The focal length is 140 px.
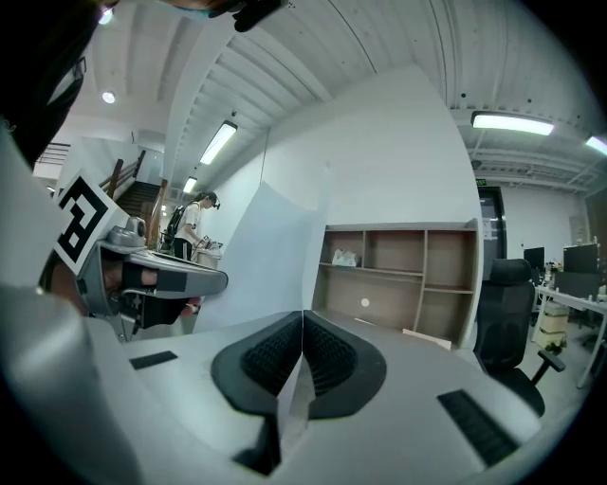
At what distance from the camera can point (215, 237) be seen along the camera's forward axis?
2.689 m

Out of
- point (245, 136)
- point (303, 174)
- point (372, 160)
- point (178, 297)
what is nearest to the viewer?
point (178, 297)

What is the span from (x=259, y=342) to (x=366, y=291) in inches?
35.85

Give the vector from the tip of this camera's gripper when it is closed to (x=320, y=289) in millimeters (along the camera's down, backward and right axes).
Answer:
(285, -880, 128)

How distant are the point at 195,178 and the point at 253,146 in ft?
6.199

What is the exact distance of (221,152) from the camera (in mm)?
2318

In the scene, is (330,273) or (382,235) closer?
(382,235)

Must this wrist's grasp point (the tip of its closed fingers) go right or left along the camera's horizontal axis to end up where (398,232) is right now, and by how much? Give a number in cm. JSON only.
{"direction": "right", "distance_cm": 54.0}

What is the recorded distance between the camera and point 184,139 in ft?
5.947

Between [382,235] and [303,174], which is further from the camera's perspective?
[303,174]

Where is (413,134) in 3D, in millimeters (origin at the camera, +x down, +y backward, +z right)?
(-708, -674, 726)

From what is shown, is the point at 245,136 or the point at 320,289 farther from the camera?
the point at 245,136

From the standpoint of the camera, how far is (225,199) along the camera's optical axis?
252.9cm

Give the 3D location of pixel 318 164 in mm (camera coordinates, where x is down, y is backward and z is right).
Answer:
(-682, -1165, 133)

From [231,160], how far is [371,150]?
2.855 metres

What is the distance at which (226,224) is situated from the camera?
92.12 inches

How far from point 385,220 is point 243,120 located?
232.4 centimetres

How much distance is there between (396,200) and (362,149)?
47.8 centimetres

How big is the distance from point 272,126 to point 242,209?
1.328 metres

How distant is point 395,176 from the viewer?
76.1cm

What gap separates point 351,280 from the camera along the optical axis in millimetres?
899

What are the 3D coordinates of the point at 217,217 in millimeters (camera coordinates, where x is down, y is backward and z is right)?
(-515, -2727, -1789)

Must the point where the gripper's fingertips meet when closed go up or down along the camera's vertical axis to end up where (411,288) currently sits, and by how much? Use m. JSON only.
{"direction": "down", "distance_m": 0.206}

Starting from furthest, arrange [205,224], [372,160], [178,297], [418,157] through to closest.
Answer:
[205,224], [372,160], [418,157], [178,297]

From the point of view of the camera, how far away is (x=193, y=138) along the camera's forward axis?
6.055ft

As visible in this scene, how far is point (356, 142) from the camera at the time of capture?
0.942 m

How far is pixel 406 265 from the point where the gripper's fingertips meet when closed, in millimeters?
838
